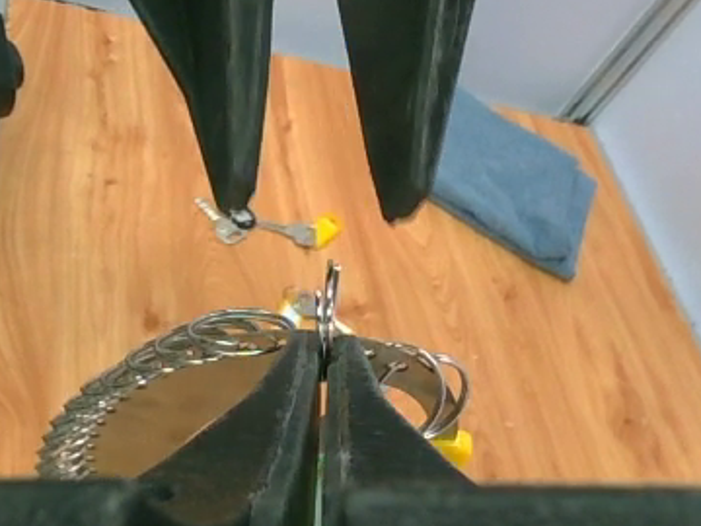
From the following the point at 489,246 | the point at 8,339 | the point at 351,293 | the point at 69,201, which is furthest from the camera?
the point at 489,246

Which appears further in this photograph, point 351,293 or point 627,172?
point 627,172

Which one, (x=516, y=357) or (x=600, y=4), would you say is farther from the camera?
(x=600, y=4)

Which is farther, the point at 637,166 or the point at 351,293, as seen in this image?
the point at 637,166

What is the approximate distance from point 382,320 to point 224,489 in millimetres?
568

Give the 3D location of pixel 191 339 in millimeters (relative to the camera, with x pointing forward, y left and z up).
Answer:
(151, 31, -15)

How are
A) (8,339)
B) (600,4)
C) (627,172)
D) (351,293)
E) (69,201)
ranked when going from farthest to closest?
(627,172)
(600,4)
(351,293)
(69,201)
(8,339)

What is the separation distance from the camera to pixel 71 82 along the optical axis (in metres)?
0.65

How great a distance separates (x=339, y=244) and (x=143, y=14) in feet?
1.70

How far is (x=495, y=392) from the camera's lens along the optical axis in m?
0.65

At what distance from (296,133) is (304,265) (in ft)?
0.54

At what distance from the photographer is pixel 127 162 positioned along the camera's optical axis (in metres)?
0.63

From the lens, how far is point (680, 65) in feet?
3.00

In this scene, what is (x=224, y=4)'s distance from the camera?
0.417ft

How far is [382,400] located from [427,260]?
610mm

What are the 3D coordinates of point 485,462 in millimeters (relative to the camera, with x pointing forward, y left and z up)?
(601, -107, -158)

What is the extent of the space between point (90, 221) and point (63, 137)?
0.09 m

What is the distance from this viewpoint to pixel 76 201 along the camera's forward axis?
0.58 m

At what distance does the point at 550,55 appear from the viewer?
0.96 metres

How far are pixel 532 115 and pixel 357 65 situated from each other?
824 millimetres

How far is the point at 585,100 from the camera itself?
3.372 feet

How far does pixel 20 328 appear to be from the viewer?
50.2cm

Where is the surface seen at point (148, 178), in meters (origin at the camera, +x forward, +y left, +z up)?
(0.626, 0.166, 0.070)
